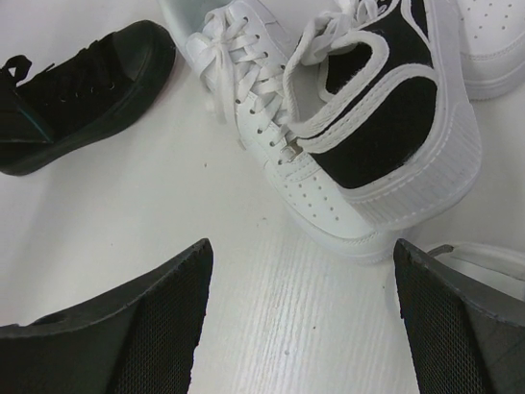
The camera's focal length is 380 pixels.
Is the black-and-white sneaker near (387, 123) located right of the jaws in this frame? Yes.
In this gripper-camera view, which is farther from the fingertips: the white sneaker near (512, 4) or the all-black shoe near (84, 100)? all-black shoe
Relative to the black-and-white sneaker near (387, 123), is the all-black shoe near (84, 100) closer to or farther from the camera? farther
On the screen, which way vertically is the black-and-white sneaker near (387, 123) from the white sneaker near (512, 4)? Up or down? down
